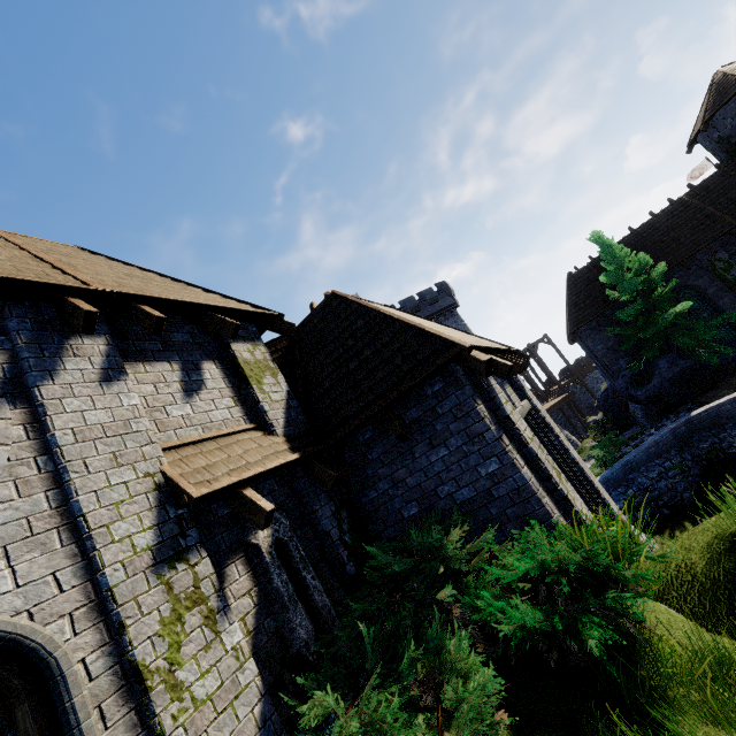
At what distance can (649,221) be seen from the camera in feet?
74.2

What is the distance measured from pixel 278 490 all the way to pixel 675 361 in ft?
68.1

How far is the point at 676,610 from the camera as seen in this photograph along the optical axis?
4.89m

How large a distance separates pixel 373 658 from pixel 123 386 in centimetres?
419

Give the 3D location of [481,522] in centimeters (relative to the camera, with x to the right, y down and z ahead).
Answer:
(177, 242, 576)

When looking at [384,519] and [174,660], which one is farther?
[384,519]

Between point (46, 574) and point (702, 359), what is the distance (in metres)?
23.4

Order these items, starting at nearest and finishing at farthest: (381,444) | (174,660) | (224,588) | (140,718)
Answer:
(140,718)
(174,660)
(224,588)
(381,444)

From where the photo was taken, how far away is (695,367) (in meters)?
18.0

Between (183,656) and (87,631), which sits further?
(183,656)

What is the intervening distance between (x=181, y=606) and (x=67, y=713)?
1.03 metres

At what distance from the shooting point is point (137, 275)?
22.5 ft

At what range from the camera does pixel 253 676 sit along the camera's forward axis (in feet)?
12.5

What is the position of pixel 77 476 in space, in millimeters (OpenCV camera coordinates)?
(-2922, 1094, 3703)

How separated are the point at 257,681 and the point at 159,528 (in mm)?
1881

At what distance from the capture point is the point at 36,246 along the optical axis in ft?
20.7

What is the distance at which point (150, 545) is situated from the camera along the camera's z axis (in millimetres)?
3818

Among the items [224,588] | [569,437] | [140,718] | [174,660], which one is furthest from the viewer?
[569,437]

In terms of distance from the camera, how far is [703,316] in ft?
68.1

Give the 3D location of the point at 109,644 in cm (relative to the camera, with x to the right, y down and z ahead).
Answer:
(-227, 243, 323)

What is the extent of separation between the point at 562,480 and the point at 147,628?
6065mm

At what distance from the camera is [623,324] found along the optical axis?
22.2m

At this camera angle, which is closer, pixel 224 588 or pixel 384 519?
pixel 224 588
